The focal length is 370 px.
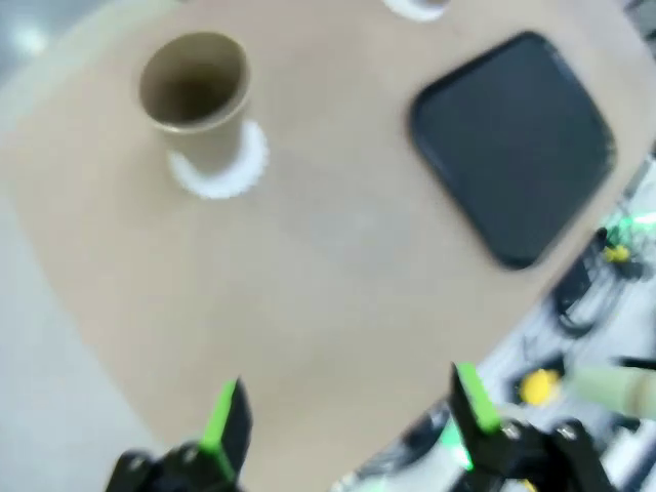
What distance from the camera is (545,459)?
3.15 inches

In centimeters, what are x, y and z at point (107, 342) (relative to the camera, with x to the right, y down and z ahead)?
(-23.6, 9.8, 34.3)

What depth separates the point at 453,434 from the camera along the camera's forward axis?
20.60 inches

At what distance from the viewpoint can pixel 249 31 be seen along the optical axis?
396 millimetres

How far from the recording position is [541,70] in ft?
1.505

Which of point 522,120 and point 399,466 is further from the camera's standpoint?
point 399,466

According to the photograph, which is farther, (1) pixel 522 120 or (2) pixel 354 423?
(1) pixel 522 120

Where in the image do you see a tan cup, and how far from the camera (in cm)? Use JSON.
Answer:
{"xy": [195, 98], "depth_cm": 30.9}

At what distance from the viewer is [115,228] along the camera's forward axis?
35.5cm

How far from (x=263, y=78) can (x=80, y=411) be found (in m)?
0.461

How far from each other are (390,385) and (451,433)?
0.232 metres

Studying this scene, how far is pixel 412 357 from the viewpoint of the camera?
40.0 centimetres

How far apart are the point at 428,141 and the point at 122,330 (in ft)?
1.328

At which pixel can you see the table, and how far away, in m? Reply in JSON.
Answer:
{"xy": [308, 257], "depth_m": 0.388}

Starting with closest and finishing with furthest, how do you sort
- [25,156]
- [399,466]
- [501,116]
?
1. [25,156]
2. [501,116]
3. [399,466]

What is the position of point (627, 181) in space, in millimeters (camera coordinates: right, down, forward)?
(522, -121, 487)

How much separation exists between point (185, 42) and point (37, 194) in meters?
0.270

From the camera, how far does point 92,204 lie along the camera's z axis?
1.155 ft

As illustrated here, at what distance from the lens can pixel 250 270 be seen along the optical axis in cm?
37.7
